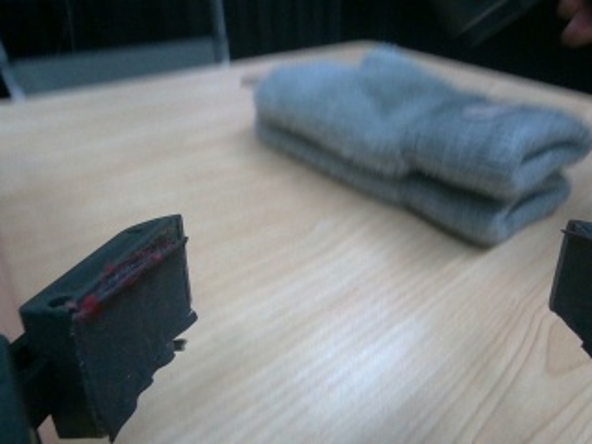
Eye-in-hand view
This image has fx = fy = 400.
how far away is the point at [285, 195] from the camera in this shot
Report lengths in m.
The range from the camera to the point at [285, 195] is 0.255 metres.

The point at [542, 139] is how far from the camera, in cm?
In this image, the depth of the point at [542, 139] is roughly 17.6 centimetres.

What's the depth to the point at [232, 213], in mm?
The depth of the point at [232, 213] is 239 millimetres.

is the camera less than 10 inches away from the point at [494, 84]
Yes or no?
No.

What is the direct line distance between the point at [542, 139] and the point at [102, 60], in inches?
A string stretched from the point at [542, 139] to the point at [102, 60] would measure 55.1 inches.

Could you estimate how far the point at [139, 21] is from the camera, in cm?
The point at [139, 21] sits 156.4 centimetres from the camera.

